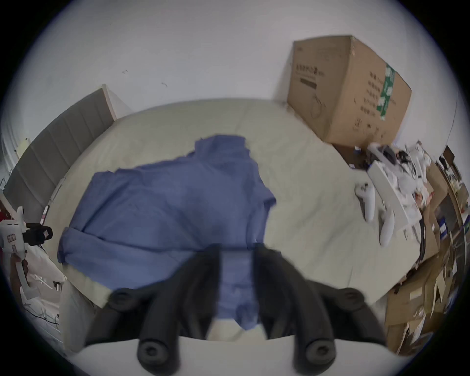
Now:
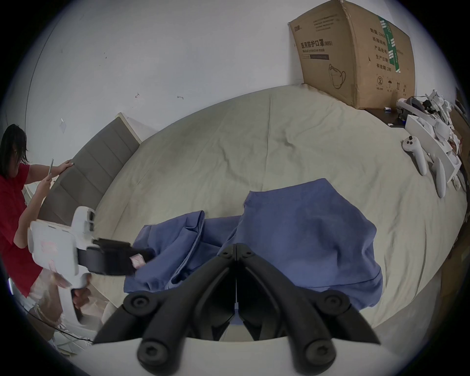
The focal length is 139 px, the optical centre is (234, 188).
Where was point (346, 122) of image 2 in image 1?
[307, 152]
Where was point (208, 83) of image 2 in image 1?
[195, 78]
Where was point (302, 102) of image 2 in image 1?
[274, 122]
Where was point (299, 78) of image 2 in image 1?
[283, 96]
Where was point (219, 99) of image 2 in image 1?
[201, 96]
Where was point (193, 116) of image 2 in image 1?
[170, 106]
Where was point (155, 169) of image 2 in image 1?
[121, 156]
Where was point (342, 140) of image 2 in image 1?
[293, 170]
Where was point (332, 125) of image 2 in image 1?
[291, 153]
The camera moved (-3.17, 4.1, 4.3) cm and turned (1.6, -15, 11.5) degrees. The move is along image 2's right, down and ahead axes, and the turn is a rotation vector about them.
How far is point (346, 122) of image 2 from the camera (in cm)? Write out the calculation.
In image 1: (307, 152)
Lens distortion: too large to triangulate
Estimated depth ≈ 32.1 cm
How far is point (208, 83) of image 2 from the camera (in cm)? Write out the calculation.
In image 1: (195, 78)
Lens distortion: too large to triangulate
Estimated depth ≈ 80.0 cm
